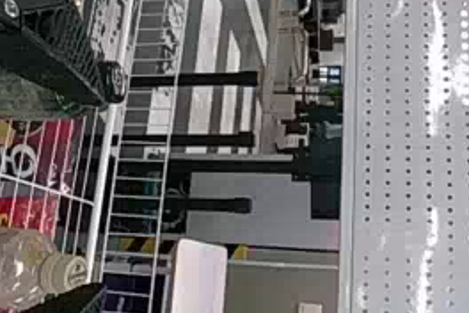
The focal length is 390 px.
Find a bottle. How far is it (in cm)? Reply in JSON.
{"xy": [0, 267], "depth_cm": 27.0}
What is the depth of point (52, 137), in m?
0.539
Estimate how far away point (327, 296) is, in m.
2.026
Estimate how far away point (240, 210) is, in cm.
174.6
